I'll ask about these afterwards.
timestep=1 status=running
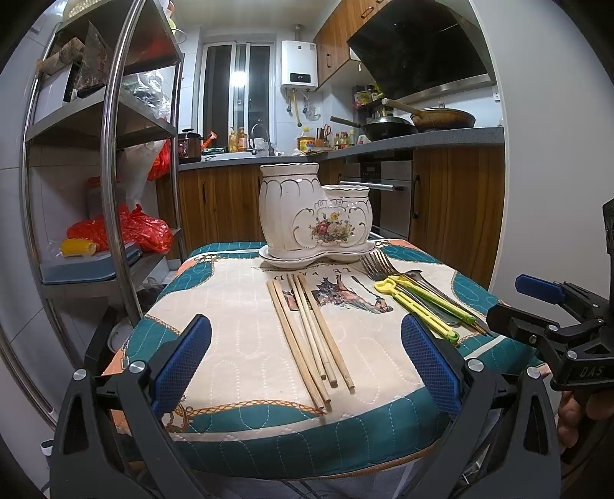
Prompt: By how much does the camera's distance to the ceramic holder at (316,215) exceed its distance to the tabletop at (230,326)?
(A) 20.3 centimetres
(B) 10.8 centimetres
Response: B

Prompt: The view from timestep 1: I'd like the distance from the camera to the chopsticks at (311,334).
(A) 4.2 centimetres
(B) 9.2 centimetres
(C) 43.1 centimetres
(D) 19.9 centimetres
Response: D

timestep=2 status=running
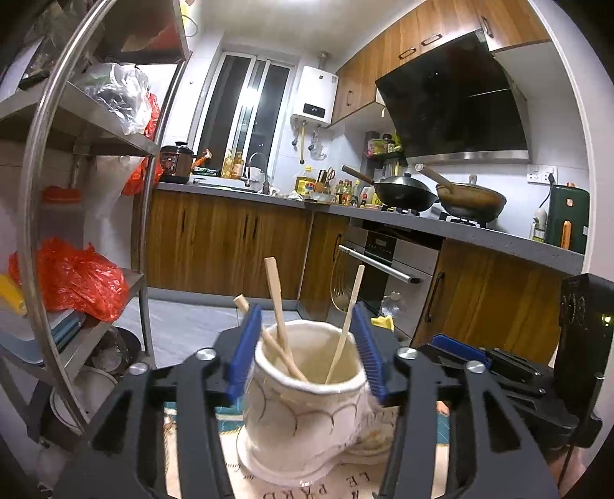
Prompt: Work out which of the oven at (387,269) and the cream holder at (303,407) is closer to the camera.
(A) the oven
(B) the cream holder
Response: B

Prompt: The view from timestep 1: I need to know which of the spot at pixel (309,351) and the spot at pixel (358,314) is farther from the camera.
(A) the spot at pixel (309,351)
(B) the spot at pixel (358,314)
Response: B

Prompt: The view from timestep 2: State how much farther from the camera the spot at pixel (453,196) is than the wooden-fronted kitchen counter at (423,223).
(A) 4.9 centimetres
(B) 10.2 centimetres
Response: B

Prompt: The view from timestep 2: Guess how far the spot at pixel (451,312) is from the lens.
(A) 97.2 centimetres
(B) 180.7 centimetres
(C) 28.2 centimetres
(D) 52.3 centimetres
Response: D

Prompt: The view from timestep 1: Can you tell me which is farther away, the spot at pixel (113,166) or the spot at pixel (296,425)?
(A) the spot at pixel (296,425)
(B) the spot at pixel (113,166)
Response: B

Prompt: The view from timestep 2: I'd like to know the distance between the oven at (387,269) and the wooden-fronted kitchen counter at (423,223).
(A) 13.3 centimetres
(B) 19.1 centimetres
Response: B

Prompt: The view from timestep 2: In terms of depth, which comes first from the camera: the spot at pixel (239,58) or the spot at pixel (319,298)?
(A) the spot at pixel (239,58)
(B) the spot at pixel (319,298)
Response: B

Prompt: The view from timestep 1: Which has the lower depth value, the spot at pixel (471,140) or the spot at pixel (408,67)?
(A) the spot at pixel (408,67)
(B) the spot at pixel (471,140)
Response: B

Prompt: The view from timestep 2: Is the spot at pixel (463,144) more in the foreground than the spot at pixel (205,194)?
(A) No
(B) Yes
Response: B

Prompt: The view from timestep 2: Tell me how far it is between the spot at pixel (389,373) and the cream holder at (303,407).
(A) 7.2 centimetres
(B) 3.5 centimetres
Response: A

